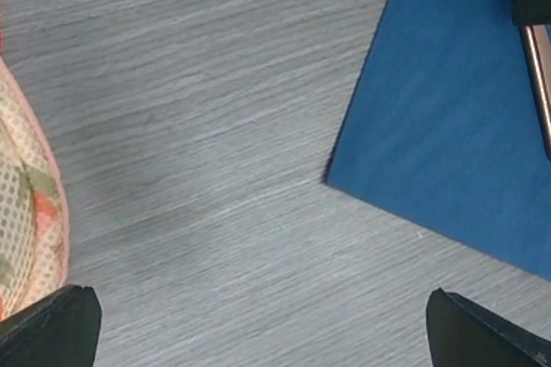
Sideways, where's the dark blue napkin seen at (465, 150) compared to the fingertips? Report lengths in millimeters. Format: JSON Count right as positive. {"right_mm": 110}
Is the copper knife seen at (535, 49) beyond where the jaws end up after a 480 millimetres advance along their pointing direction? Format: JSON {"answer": false}
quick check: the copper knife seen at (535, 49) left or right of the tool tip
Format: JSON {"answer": "right"}
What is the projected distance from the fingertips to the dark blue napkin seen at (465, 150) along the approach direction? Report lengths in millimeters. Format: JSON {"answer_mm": 155}
